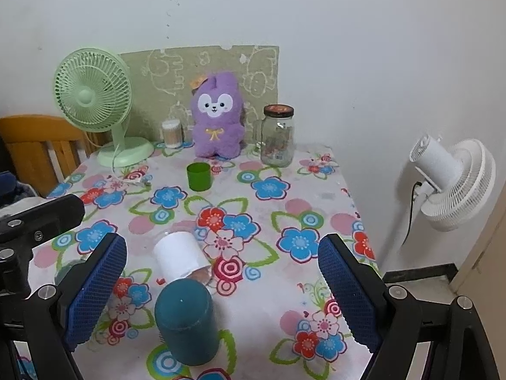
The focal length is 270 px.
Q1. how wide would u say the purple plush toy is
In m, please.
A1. Around 0.12 m across.

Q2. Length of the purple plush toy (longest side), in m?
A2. It measures roughly 0.23 m.

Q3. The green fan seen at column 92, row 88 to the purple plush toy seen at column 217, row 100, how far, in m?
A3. That's roughly 0.32 m.

